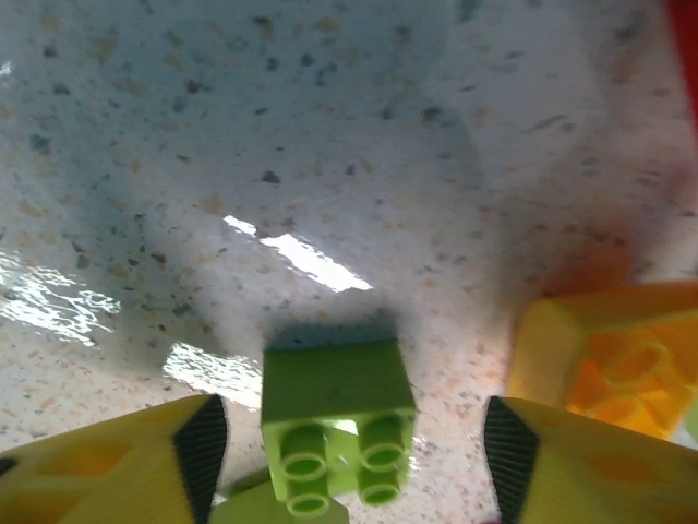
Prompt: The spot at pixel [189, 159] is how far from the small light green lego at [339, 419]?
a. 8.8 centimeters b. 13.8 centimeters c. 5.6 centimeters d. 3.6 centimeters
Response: c.

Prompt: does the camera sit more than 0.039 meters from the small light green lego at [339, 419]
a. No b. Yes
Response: b.

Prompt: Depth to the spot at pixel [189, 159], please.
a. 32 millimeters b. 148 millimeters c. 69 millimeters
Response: c.

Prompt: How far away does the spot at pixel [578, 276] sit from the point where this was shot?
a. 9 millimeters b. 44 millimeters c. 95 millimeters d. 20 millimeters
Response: c.

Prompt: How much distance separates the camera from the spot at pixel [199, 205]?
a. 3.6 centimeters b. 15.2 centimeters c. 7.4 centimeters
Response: c.

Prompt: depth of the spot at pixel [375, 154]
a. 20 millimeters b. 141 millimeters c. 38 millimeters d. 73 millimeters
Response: d.

